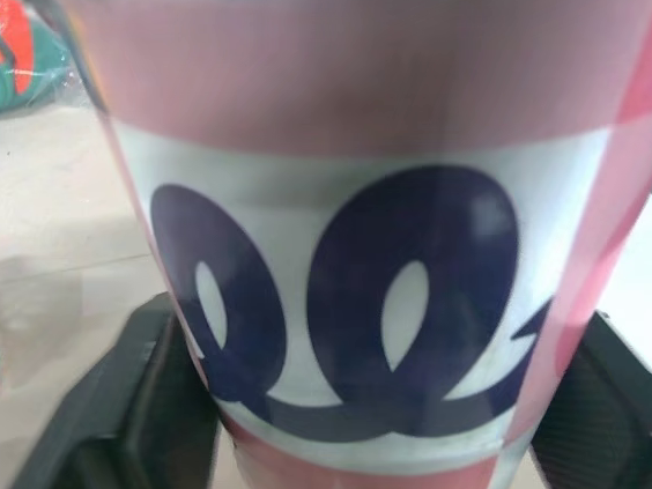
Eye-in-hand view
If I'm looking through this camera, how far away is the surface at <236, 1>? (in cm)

approximately 3.5 cm

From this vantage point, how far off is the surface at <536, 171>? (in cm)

approximately 4.3 cm

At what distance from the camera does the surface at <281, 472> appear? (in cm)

approximately 6.2 cm

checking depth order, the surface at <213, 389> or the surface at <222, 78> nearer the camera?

the surface at <222, 78>

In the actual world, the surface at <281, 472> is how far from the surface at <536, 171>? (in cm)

approximately 5.1 cm

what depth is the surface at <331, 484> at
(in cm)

approximately 6.0 cm

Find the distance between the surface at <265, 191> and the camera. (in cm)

approximately 4.4 cm

